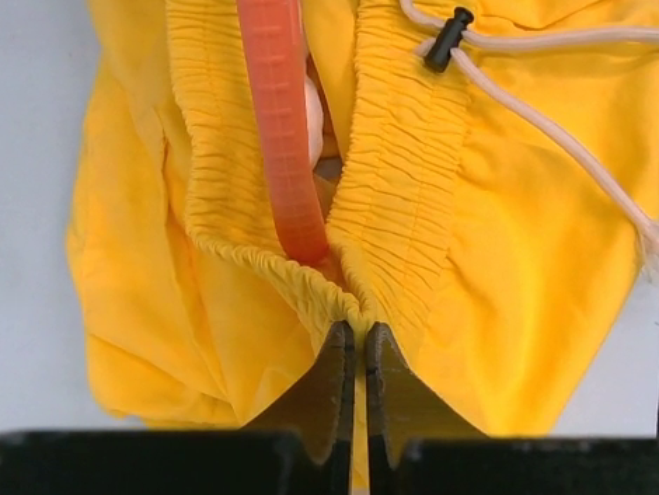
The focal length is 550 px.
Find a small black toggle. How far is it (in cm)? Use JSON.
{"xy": [449, 38], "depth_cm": 20.4}
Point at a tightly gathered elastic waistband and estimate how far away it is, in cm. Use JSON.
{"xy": [407, 143], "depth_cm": 21.1}
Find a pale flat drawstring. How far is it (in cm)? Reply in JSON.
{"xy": [561, 38], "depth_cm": 20.4}
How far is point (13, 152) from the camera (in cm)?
30.1
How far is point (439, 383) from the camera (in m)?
0.21
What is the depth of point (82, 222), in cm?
26.4
